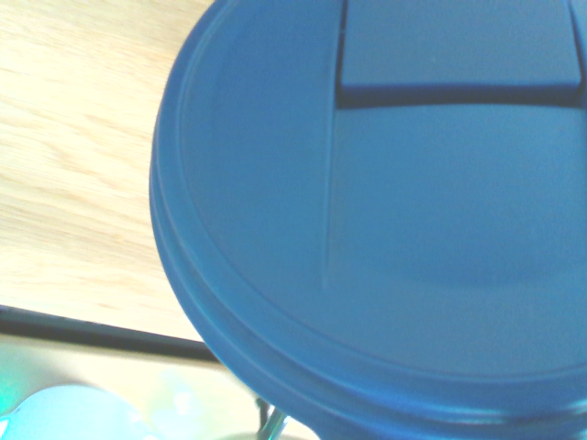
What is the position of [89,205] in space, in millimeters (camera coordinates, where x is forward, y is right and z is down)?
(383, -141, -6)

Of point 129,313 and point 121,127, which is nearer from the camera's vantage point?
point 121,127

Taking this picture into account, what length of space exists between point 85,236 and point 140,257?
0.130 ft

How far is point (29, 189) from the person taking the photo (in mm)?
376

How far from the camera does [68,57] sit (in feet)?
1.13

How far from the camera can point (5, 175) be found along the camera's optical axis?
1.216 ft

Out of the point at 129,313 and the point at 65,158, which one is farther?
the point at 129,313

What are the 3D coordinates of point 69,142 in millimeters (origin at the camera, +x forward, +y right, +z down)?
(366, -147, -47)

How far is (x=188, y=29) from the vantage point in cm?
34.4

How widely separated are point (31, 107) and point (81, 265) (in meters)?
0.11

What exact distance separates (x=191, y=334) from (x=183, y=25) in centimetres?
22.6

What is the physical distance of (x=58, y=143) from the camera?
0.36 meters

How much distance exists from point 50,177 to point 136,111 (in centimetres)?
7.5

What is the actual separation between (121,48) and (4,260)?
0.17 m

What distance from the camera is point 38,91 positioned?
352 millimetres

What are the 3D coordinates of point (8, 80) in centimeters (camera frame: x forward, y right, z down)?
(34.8, -17.7, -8.4)

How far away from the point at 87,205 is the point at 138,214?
1.32 inches

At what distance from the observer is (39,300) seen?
40.9 cm

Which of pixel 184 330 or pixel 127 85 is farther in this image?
pixel 184 330

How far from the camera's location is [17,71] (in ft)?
1.14

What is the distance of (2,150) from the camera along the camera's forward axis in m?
0.36
